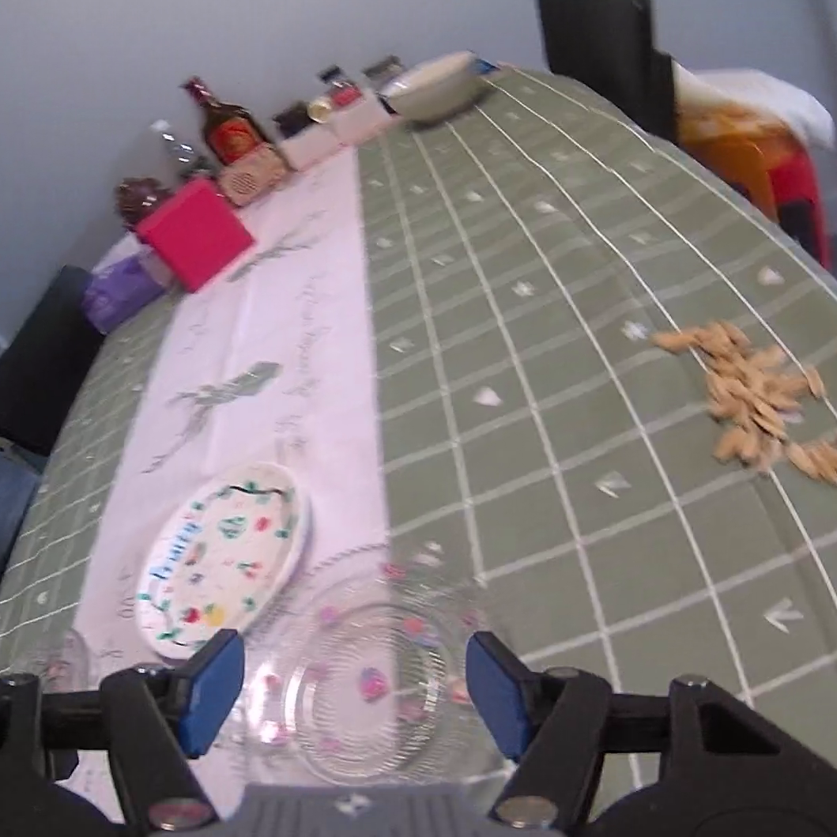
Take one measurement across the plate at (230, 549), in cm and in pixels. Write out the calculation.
True size ≈ 14.7 cm
Edge pixels: (149, 645), (290, 476)
Apparent size = √((290 − 149)² + (645 − 476)²) = 220 px
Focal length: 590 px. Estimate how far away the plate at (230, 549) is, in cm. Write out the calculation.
Distance from the camera = focal length × true size / apparent size = 590 × 14.7 / 220 = 39.4 cm
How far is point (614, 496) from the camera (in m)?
0.265
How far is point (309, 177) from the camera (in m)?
0.852
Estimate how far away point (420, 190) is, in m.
0.594
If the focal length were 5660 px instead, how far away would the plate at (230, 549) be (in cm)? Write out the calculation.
Distance from the camera = focal length × true size / apparent size = 5660 × 14.7 / 220 = 378.2 cm
